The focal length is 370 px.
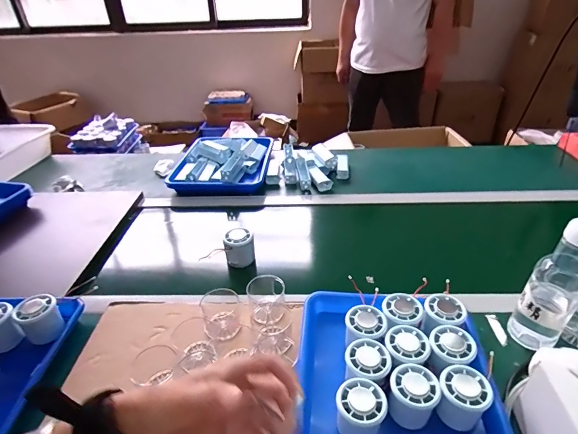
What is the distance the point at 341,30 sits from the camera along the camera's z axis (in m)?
1.919

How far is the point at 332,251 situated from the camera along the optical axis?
1708mm

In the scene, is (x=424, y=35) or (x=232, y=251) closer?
(x=232, y=251)

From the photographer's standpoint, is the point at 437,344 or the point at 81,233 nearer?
the point at 437,344

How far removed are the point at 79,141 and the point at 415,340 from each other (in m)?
1.701

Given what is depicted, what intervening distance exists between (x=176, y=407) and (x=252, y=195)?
0.705 m

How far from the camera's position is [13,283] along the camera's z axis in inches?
33.52

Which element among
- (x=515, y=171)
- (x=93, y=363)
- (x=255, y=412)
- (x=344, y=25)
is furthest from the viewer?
(x=344, y=25)

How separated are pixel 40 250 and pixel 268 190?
548 millimetres

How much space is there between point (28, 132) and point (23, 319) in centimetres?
77.2

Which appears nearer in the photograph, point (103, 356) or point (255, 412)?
point (255, 412)

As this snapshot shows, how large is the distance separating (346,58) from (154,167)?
4.357 feet

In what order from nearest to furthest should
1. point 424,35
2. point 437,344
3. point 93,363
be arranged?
point 437,344 < point 93,363 < point 424,35

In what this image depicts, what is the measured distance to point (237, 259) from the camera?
0.705 m

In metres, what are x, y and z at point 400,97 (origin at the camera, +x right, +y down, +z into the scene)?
(0.581, -0.620, 1.915)

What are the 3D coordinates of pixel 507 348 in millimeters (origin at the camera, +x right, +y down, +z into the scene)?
(319, 192, 530)

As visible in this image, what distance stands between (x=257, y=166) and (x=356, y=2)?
4.256 ft

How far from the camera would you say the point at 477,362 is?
48.3 cm

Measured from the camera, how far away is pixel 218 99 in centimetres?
279.3

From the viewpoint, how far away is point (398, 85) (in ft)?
6.162

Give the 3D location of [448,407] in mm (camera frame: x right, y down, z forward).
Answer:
(201, 239, 456)

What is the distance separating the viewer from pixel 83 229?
0.885 m

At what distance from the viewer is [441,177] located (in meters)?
1.043
